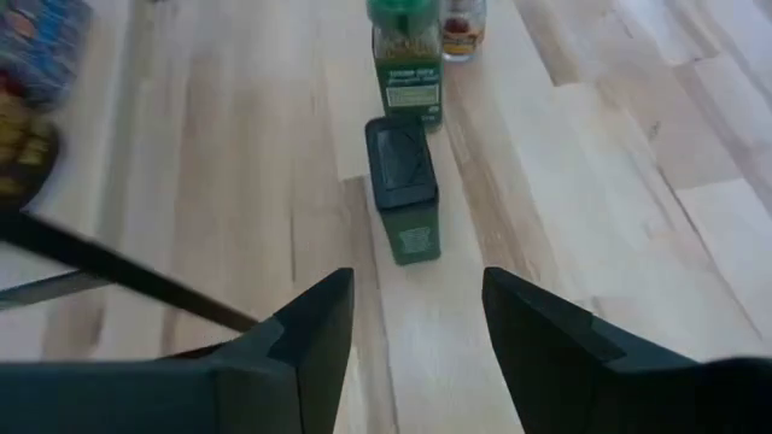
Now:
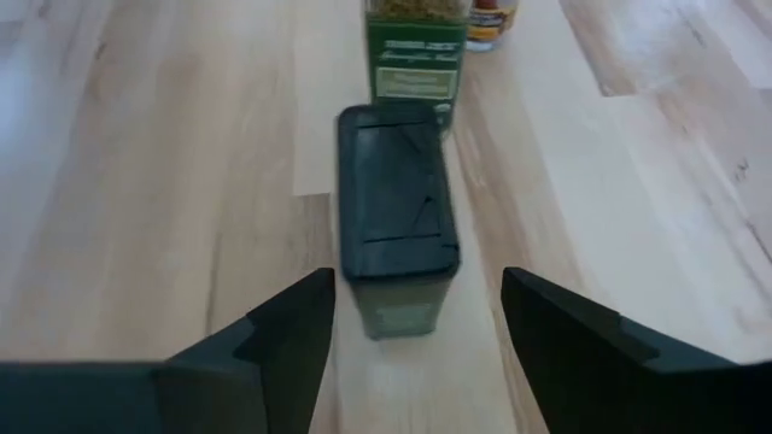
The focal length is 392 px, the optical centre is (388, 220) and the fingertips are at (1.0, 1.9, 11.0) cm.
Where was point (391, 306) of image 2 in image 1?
[406, 230]
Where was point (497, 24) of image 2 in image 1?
[471, 42]
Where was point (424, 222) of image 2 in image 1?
[418, 178]
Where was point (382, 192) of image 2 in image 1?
[393, 164]
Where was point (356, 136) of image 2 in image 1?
[377, 138]
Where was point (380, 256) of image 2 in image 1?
[395, 195]
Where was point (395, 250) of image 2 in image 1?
[403, 191]
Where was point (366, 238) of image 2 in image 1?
[387, 187]
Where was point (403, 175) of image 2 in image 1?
[404, 154]
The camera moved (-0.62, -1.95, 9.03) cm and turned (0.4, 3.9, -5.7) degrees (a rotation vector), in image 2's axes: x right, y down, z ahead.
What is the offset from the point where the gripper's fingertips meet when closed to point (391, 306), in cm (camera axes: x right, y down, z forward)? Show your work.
Same point in image 1: (406, 230)
Lens distortion: small
Without the rotation = (406, 230) rotated by (-0.4, -3.9, 5.7) degrees = (378, 233)
Disparity in y = 233 - 306 = -73 px
Pixels from centre = 233 - 220 = 13 px
Depth = (focal length * move down - pixels from centre * move ahead) / disparity = (392 * (-1.95) - 13 * 9.03) / (-73) = (-764.4 - 117.39) / (-73) = -881.79 / (-73) = 12.1 cm
Right of the camera = (x - centre x) * depth / focal length = (391 - 388) * 12.1 / 392 = 0.1 cm
Down from the camera = (y - centre y) * depth / focal length = (306 - 220) * 12.1 / 392 = 2.7 cm
From the fingertips = (right, down, depth) - fingertips = (0.1, 2.7, 12.1) - (1.0, 1.9, 11.0) = (-0.9, 0.8, 1.1) cm
Is that point where the fingertips would close? maybe
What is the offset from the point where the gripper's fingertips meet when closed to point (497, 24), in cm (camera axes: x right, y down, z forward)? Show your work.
Same point in image 1: (471, 42)
Lens distortion: small
Without the rotation = (471, 42) rotated by (-0.4, -3.9, 5.7) degrees = (460, 55)
Disparity in x = 460 - 497 = -37 px
Pixels from centre = 460 - 388 = 72 px
Depth = (focal length * move right - pixels from centre * move ahead) / disparity = (392 * (-0.62) - 72 * 9.03) / (-37) = (-243.04 - 650.16) / (-37) = -893.2 / (-37) = 24.1 cm
Right of the camera: about 6.8 cm
Down from the camera: about -12.2 cm
From the fingertips = (right, down, depth) - fingertips = (6.8, -12.2, 24.1) - (1.0, 1.9, 11.0) = (5.8, -14.1, 13.1) cm
Is that point where the fingertips would close? no
